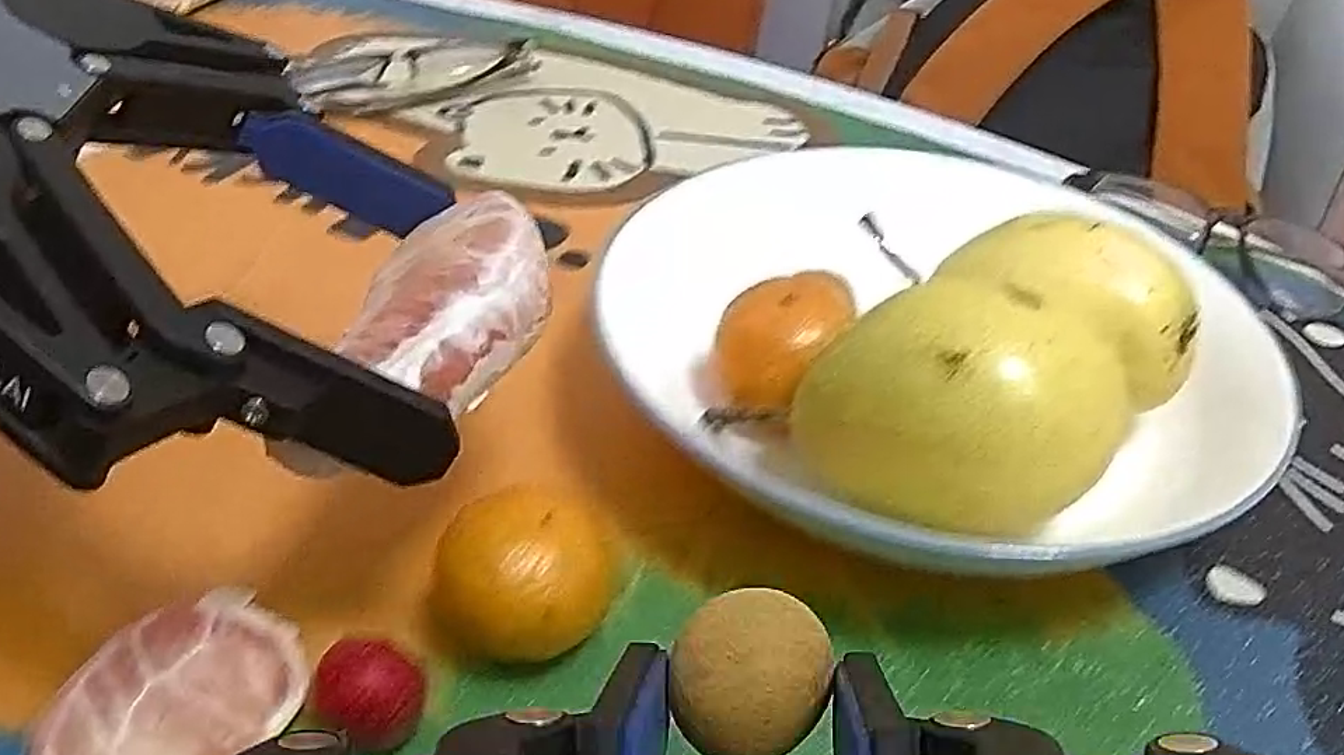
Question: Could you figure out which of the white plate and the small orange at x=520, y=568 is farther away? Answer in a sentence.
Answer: The white plate sits farther back.

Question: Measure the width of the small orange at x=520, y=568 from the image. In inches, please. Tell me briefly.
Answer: roughly 1.6 in

